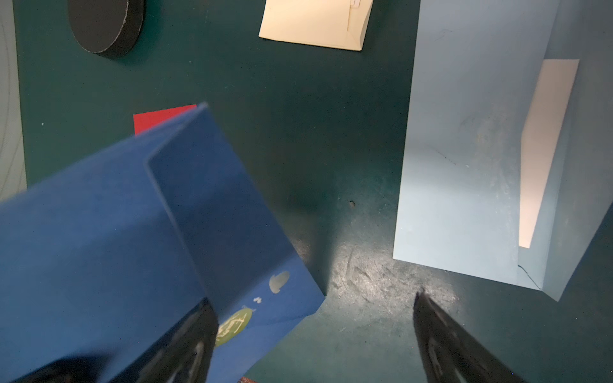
If you slide a sheet of paper down over the printed photo from its top edge, which of the gold seal at (x=236, y=326) or the light blue envelope at (x=464, y=149) gets hidden first? Format: JSON
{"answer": "the light blue envelope"}
To group a napkin with the light blue envelope at (x=464, y=149), which side of the photo, right or left, should it be placed on? Format: JSON
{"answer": "right"}
To drag a selection box from the center of the gold seal at (x=236, y=326) to the center of the light blue envelope at (x=464, y=149) in top-origin pixel coordinates, would the y displacement be positive or negative? Format: JSON
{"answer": "negative"}
If the gripper were lined up over the gold seal at (x=236, y=326) but meant to reach the light blue envelope at (x=464, y=149), which way should it shift in the image, left or right? Format: JSON
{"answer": "right"}
